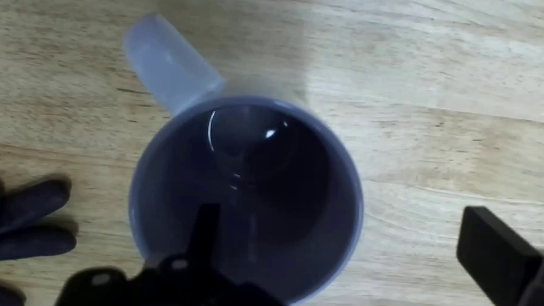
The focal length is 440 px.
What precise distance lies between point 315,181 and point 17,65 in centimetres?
19.1

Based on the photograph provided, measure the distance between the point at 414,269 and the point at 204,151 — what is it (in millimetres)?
169

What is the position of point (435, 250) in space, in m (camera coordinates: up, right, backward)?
(-0.067, 0.112, -0.306)

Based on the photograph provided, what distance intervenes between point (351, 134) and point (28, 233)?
0.22 metres

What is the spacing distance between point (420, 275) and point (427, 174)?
2.96 inches

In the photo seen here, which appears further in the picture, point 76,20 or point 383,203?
point 383,203

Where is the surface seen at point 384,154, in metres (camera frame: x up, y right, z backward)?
(-0.001, 0.072, -0.285)

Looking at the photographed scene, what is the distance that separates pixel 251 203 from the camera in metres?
0.25

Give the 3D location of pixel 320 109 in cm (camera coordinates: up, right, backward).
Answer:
(2.6, 3.0, -27.6)

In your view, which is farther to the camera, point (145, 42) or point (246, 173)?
point (246, 173)

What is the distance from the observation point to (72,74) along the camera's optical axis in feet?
0.88

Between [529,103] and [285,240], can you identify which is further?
[529,103]

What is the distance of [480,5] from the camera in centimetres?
26.0

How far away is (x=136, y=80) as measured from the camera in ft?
0.88

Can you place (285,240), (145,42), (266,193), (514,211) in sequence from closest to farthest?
(145,42) → (285,240) → (266,193) → (514,211)

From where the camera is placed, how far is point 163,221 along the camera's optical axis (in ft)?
0.58

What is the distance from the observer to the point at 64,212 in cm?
29.3

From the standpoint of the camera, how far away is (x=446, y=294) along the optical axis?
31.7 centimetres

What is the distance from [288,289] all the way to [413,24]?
0.572 ft

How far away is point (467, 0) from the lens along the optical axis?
10.22 inches

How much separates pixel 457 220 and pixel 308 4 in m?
0.17

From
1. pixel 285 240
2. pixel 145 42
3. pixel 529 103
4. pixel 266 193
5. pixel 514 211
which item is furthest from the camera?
pixel 514 211

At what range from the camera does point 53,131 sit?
0.907 feet
